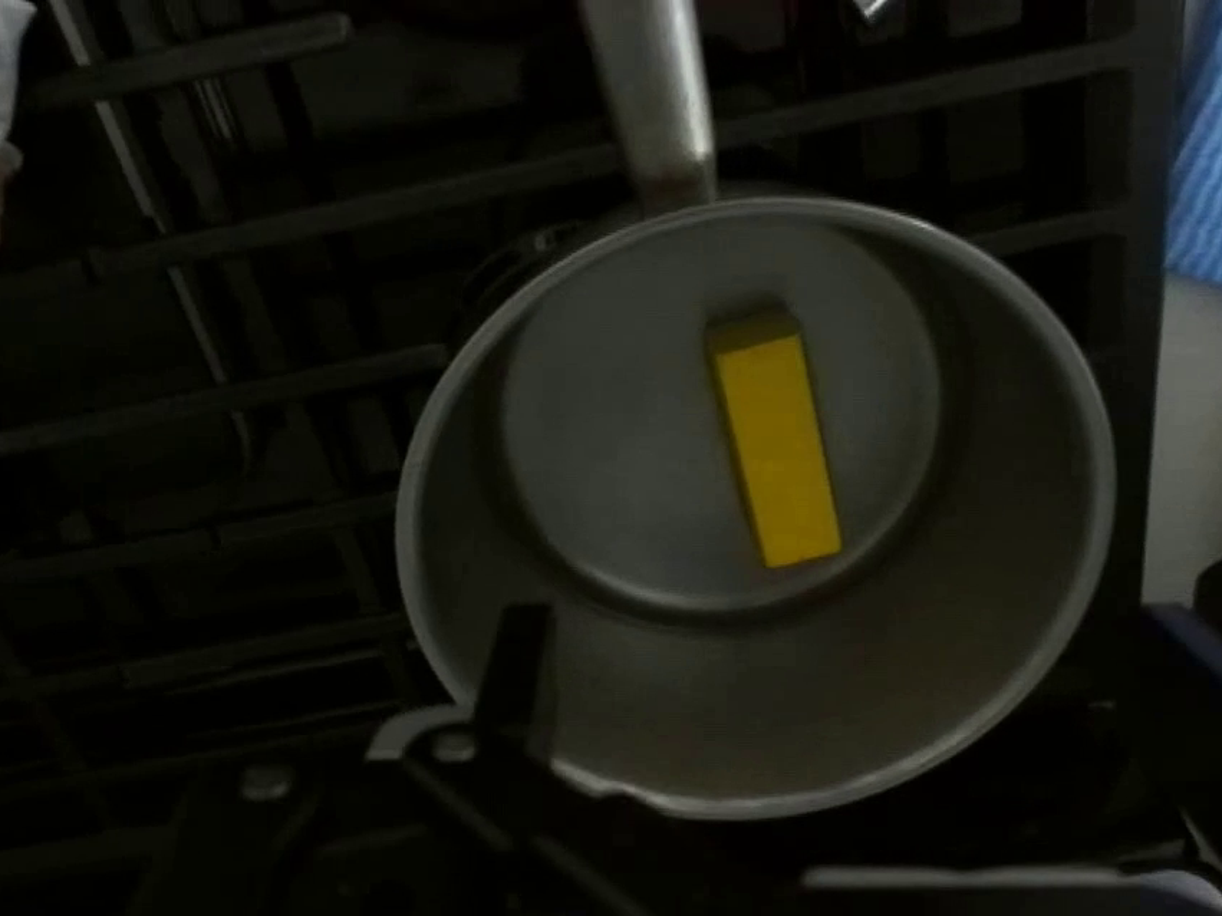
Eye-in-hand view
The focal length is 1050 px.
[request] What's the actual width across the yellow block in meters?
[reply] 0.029 metres
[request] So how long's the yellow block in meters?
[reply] 0.084 metres
